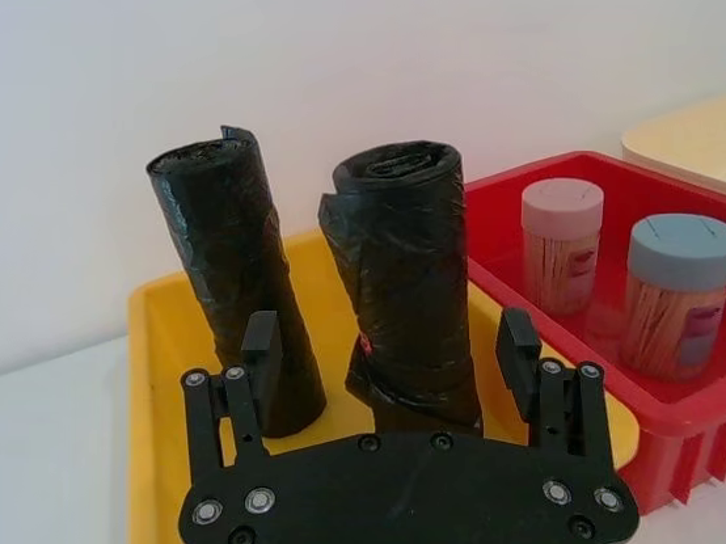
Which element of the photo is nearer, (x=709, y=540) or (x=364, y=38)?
(x=709, y=540)

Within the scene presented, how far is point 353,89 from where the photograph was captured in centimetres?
38.5

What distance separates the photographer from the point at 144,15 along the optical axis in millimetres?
324

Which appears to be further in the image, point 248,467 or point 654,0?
point 654,0

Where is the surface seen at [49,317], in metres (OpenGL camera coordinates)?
(-0.234, -0.034, -0.391)

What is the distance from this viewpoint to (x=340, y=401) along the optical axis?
0.321 metres

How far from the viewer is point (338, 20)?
358 mm

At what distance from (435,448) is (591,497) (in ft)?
0.117

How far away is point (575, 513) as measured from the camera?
0.345 feet

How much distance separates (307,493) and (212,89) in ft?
1.014

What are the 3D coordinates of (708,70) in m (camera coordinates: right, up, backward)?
(0.368, 0.215, -0.534)

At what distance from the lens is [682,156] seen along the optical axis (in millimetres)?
484

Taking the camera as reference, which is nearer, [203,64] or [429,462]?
[429,462]

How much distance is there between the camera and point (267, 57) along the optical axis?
1.165ft

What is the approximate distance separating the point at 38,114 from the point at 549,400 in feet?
1.117

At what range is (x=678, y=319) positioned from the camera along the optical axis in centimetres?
26.2

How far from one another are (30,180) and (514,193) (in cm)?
35.1
